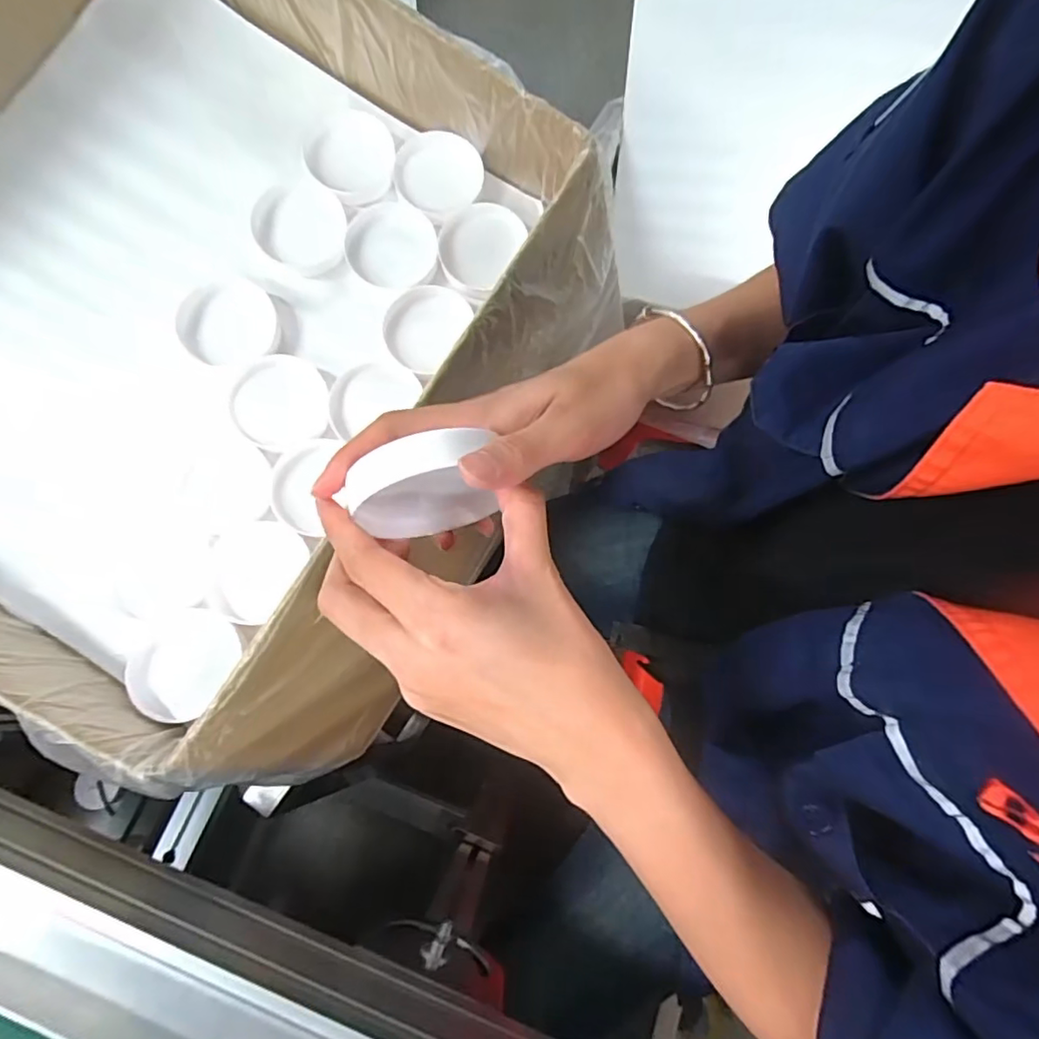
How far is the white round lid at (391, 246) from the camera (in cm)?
49.5
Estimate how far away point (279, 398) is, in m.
0.457
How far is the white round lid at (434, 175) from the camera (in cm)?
49.8
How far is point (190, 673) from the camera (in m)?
0.407
